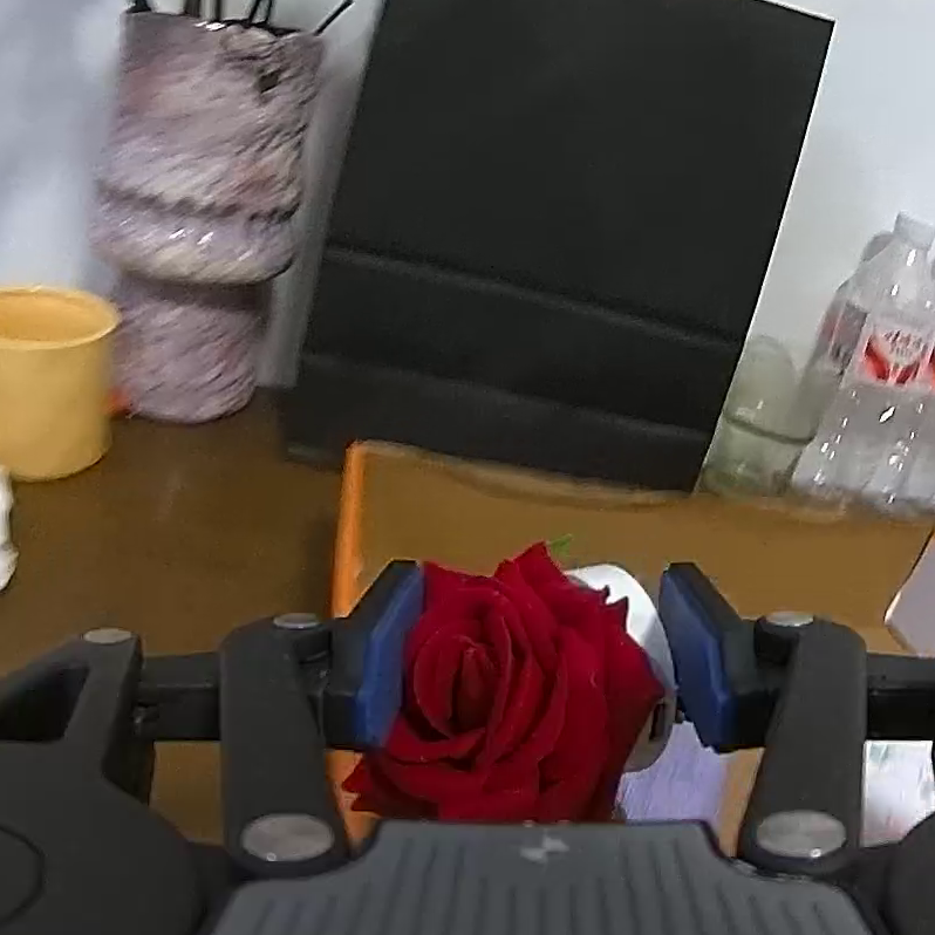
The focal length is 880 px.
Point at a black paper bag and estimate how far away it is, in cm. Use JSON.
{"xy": [573, 155], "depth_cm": 48.2}
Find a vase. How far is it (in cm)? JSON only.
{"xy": [202, 161], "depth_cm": 44.2}
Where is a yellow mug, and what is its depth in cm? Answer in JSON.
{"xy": [20, 393], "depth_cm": 38.0}
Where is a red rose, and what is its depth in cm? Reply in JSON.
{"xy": [527, 689], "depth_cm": 12.1}
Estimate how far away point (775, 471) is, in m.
0.609
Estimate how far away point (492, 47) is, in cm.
46.0
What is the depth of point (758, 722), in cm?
10.2
